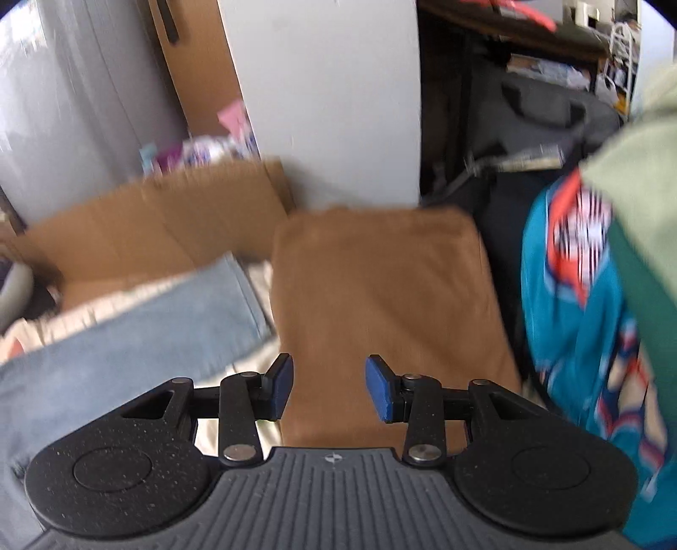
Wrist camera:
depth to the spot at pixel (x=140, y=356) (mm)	461
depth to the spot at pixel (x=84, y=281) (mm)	664
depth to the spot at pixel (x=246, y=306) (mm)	486
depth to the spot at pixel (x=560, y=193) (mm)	237
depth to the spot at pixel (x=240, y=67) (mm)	322
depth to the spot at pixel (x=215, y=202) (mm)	443
